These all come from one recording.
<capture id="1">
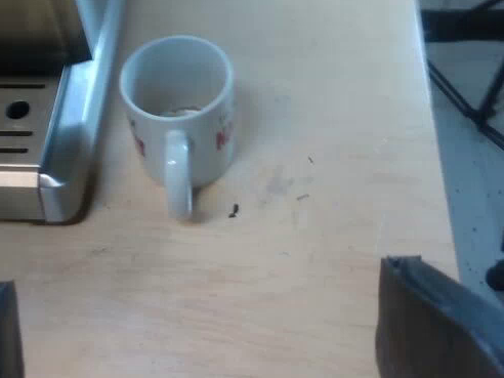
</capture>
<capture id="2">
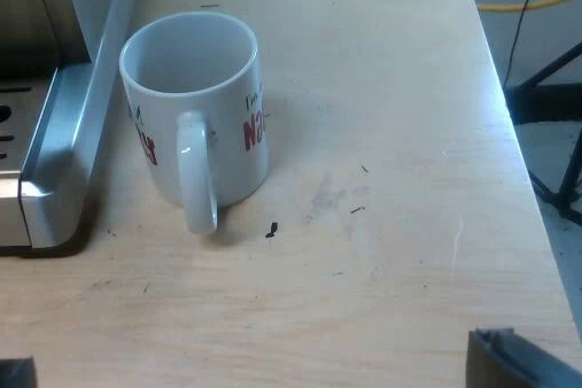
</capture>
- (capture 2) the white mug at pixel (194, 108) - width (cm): 8
